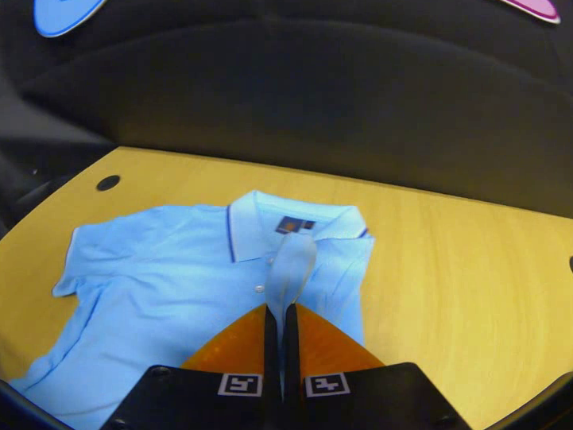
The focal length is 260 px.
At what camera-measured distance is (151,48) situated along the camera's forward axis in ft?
0.772

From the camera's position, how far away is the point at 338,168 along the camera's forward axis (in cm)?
36.8

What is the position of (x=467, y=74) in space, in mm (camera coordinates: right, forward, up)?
(198, 178, 163)

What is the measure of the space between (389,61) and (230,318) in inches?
12.84

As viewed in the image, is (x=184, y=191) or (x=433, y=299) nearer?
(x=433, y=299)

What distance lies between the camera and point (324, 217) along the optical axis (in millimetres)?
313

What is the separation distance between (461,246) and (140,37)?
52.3cm

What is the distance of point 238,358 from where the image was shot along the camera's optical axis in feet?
0.274

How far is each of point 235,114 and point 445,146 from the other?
291mm

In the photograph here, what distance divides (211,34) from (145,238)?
0.981 feet

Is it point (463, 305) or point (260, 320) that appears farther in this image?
point (463, 305)

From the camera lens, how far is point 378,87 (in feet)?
0.769

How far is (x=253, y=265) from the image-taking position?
26.1 centimetres

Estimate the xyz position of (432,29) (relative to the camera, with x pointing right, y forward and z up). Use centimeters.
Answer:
(14.8, 15.1, 19.9)

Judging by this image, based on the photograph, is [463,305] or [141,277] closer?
[463,305]

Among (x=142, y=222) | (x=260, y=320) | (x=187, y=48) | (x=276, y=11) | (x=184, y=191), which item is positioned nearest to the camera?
(x=260, y=320)

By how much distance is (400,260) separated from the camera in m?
0.254

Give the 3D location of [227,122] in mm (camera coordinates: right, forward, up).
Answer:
(-86, 343, 154)

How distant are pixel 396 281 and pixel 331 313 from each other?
0.261ft

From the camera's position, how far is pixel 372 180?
369mm

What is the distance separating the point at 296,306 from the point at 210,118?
0.327m

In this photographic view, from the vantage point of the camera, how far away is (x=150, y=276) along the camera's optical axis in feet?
0.809

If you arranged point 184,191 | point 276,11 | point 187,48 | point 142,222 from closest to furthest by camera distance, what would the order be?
point 276,11 → point 187,48 → point 142,222 → point 184,191
